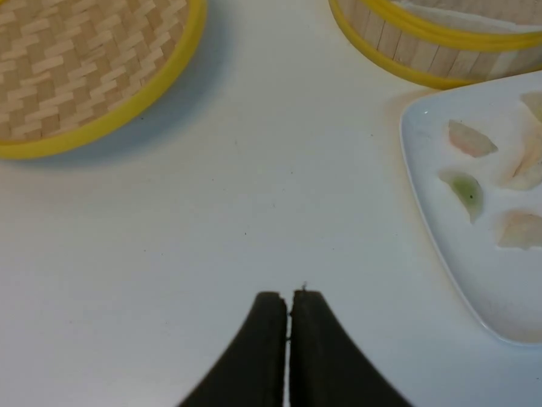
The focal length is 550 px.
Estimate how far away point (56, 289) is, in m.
0.44
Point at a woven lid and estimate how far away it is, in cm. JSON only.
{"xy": [484, 2], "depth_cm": 53.9}
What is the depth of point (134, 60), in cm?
48.3
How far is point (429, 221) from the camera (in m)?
0.47
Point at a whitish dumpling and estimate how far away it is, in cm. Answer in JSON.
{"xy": [468, 139], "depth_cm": 49.7}
